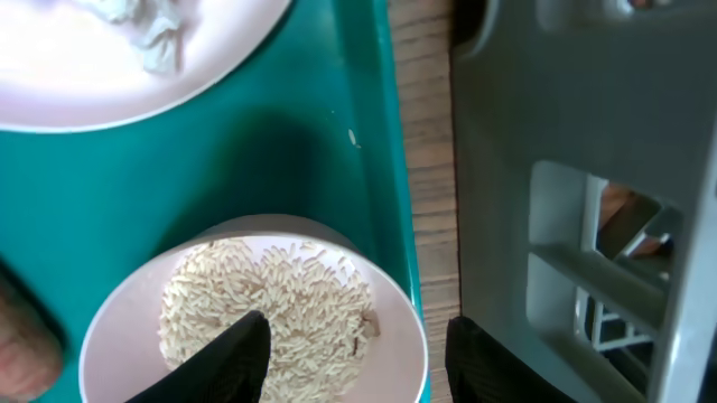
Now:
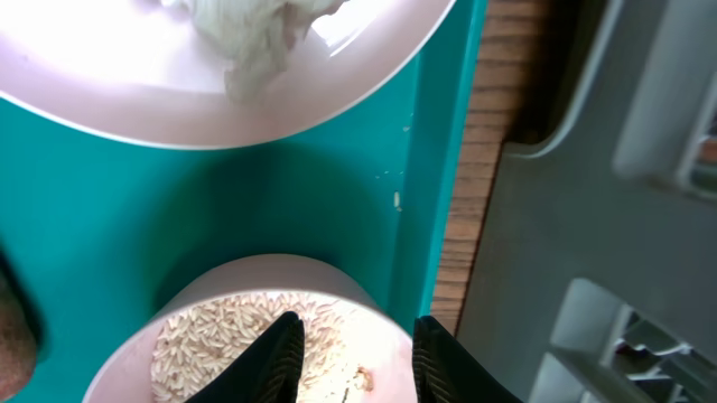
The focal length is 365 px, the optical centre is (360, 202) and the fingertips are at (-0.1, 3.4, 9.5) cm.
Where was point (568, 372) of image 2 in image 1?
[554, 269]
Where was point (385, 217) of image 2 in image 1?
[347, 154]
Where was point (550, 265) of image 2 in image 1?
[513, 159]
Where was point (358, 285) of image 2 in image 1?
[341, 235]
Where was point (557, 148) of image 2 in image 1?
[492, 32]
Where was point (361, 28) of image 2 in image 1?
out of view
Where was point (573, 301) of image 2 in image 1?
[538, 187]
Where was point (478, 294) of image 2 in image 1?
[468, 218]
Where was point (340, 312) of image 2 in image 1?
[328, 263]
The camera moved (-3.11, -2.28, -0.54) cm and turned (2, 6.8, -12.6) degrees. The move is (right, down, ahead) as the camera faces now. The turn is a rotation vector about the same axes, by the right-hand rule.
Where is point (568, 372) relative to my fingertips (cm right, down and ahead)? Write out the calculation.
Match in image 1: (554, 269)
Lens distortion: small
With the camera's turn undone = (554, 269) rotated by (-2, -6.8, 12.6) degrees = (484, 313)
Parallax in x = 484 - 568 = -84 px
Pixels from centre = 484 - 360 = 124 px
Depth = (focal length * move right - pixels from centre * move ahead) / parallax = (365 * (-3.11) - 124 * (-0.54)) / (-84) = (-1135.15 - (-66.96)) / (-84) = -1068.19 / (-84) = 12.7 cm
Right of the camera = (x - centre x) * depth / focal length = (568 - 360) * 12.7 / 365 = 7.2 cm
Down from the camera = (y - centre y) * depth / focal length = (372 - 202) * 12.7 / 365 = 5.9 cm
From the fingertips = (right, down, depth) - fingertips = (7.2, 5.9, 12.7) - (-0.1, 3.4, 9.5) = (7.3, 2.5, 3.2) cm
Between the fingers? no
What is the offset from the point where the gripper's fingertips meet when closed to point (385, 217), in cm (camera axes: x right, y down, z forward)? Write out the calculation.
Match in image 1: (347, 154)
Lens distortion: small
With the camera's turn undone = (347, 154) rotated by (-2, -6.8, 12.6) degrees = (313, 160)
Parallax in x = 313 - 385 = -72 px
Pixels from centre = 313 - 360 = -47 px
Depth = (focal length * move right - pixels from centre * move ahead) / parallax = (365 * (-3.11) - (-47) * (-0.54)) / (-72) = (-1135.15 - 25.38) / (-72) = -1160.53 / (-72) = 16.1 cm
Right of the camera = (x - centre x) * depth / focal length = (385 - 360) * 16.1 / 365 = 1.1 cm
Down from the camera = (y - centre y) * depth / focal length = (217 - 202) * 16.1 / 365 = 0.7 cm
From the fingertips = (right, down, depth) - fingertips = (1.1, 0.7, 16.1) - (-0.1, 3.4, 9.5) = (1.2, -2.7, 6.6) cm
Between the fingers? no
